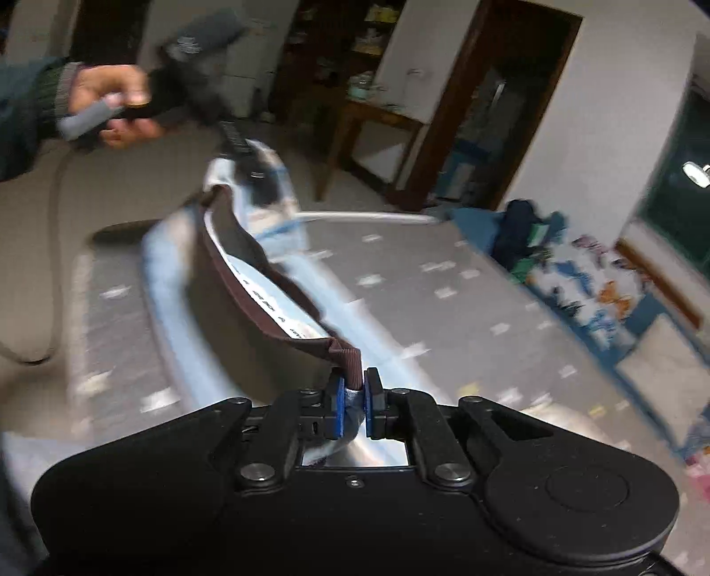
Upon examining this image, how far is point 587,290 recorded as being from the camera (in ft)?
4.62

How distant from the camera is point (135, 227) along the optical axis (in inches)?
14.83

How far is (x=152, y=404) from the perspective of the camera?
0.22 metres

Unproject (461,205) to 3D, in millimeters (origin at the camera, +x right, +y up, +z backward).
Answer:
(1245, 1083, -3675)

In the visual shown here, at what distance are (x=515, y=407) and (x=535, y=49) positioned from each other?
3.68m

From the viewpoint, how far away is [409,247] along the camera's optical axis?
0.59 meters

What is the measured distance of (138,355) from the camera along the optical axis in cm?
24.4

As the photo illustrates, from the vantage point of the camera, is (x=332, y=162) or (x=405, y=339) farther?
(x=332, y=162)

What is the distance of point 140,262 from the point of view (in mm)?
331

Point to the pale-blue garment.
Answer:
(275,305)

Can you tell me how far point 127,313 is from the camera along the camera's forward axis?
272 millimetres

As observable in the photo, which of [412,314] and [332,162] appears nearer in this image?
[412,314]

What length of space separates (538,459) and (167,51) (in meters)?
0.35

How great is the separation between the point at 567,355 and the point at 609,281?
1316 mm

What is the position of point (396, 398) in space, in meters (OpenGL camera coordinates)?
(0.013, -0.032, -0.100)

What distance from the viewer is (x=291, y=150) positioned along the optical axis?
3.34m

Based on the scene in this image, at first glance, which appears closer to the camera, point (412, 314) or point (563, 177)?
point (412, 314)

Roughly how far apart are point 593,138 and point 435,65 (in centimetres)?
146.3
